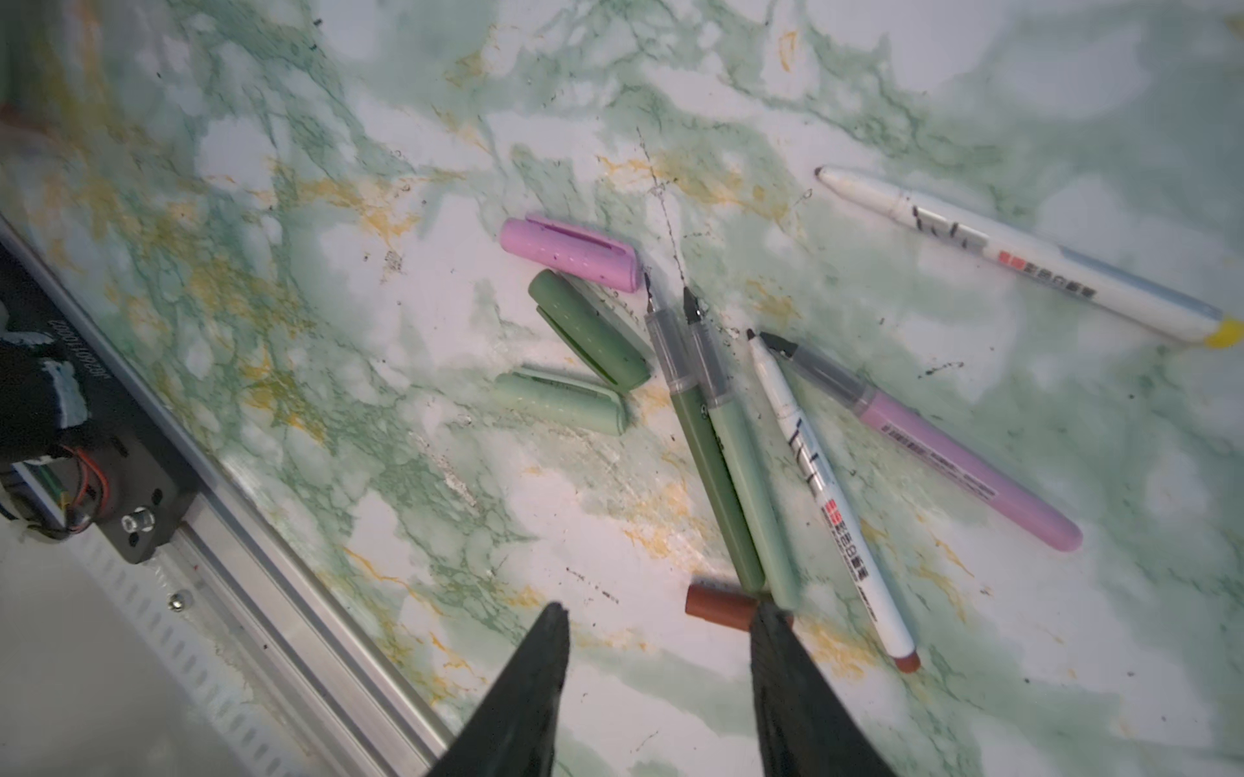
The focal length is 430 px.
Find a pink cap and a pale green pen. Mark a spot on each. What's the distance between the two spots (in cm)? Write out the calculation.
Pink cap: pixel (546, 241), depth ≈ 16.9 cm
Pale green pen: pixel (723, 406), depth ≈ 16.4 cm
Gap across the image ≈ 9.1 cm
Depth gap = 16.9 - 16.4 = 0.5 cm
Total distance = √(gap across the image² + depth gap²) = √(9.1² + 0.5²) = 9.1 cm
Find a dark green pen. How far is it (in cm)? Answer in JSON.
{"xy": [663, 319], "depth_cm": 16.6}
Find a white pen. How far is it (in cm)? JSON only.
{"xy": [814, 465], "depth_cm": 16.0}
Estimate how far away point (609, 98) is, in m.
0.17
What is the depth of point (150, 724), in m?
0.28
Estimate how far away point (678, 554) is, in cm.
18.4
